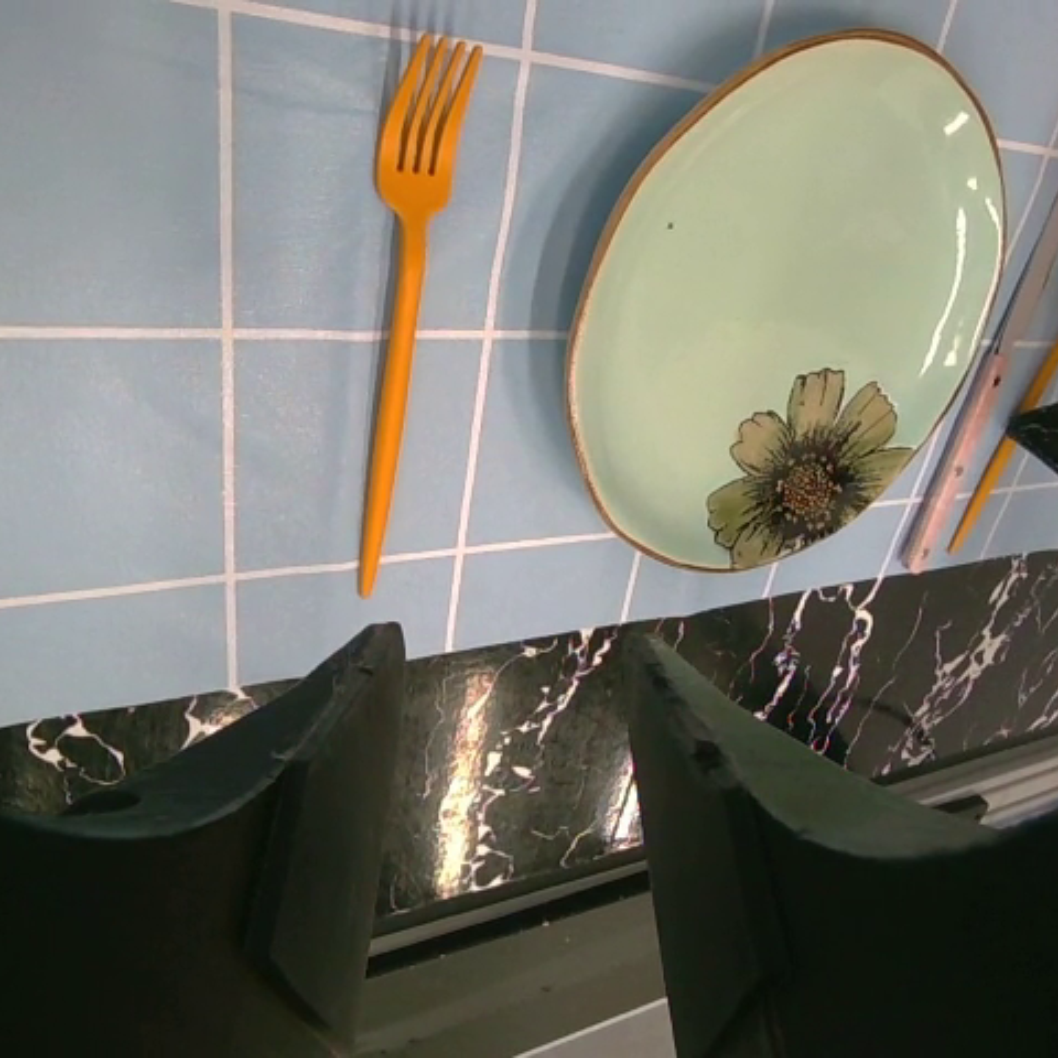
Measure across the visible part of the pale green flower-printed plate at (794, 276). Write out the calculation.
Real size ≈ 19.3 cm
Opposite edges: (639, 544), (933, 53)
Size in the image = √((933 - 639)² + (544 - 53)²) = 572 px
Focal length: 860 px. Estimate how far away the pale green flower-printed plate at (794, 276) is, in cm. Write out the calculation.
Distance from the camera = focal length · real size / size in the image = 860 · 19.3 / 572 = 29.0 cm
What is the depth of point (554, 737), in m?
0.40
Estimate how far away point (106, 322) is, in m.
0.23
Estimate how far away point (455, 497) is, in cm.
30.7
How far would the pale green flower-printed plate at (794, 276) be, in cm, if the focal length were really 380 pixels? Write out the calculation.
Distance from the camera = focal length · real size / size in the image = 380 · 19.3 / 572 = 12.8 cm
